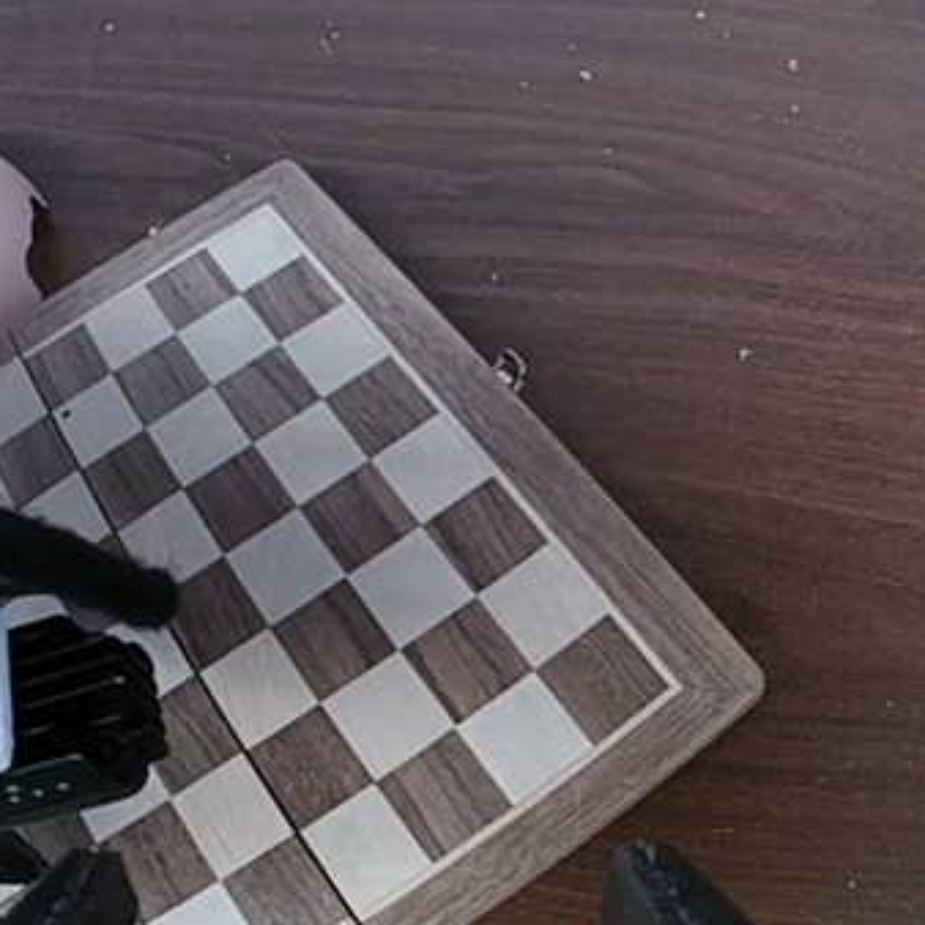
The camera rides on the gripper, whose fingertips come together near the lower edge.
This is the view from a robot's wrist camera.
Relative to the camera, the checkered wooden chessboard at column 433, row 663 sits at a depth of 28.0 cm.
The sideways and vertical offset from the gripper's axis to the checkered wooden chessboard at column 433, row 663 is 2.3 cm to the right and 10.0 cm down.
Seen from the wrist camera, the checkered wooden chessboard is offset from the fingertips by 2.3 cm to the right.
